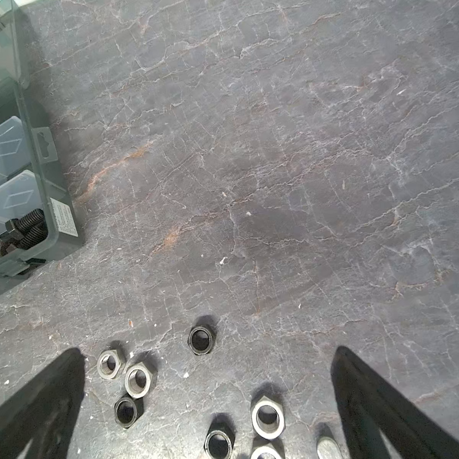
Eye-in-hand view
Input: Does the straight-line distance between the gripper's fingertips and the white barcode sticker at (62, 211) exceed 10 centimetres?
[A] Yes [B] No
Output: A
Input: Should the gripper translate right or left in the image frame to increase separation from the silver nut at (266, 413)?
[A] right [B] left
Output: B
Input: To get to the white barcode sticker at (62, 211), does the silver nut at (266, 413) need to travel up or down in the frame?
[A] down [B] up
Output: B
